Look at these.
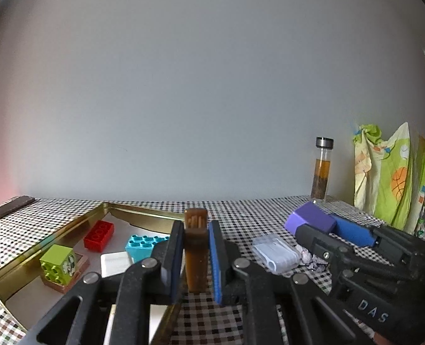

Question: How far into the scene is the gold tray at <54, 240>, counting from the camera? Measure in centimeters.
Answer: Its depth is about 18.8 cm.

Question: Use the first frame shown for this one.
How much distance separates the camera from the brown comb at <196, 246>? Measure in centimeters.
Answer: I'd say 11.4 cm.

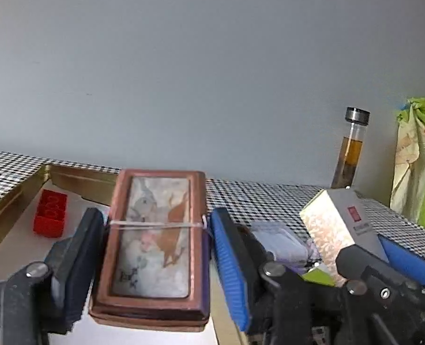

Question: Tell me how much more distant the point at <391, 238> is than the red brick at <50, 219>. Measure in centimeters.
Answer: by 21.3 cm

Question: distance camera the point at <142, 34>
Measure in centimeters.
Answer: About 49.1 cm from the camera.

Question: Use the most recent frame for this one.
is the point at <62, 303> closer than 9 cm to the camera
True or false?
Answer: true

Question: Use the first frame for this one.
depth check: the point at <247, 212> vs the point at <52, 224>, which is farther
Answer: The point at <247, 212> is more distant.

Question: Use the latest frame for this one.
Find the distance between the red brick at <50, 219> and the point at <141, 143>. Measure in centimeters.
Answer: They're about 32.8 cm apart.

